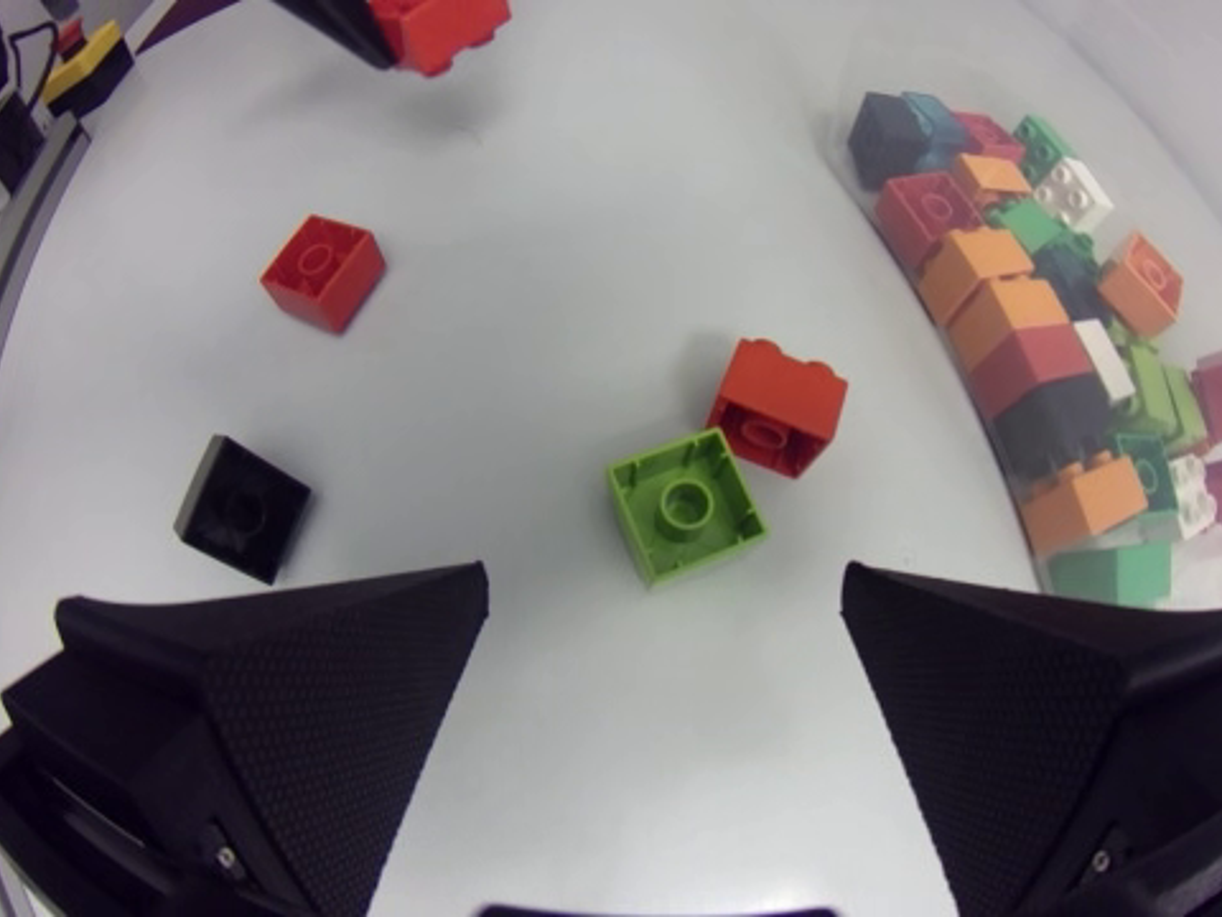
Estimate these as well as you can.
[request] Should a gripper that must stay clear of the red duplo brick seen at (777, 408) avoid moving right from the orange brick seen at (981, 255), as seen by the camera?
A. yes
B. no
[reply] B
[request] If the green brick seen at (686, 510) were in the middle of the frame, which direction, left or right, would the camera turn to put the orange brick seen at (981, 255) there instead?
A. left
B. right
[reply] B
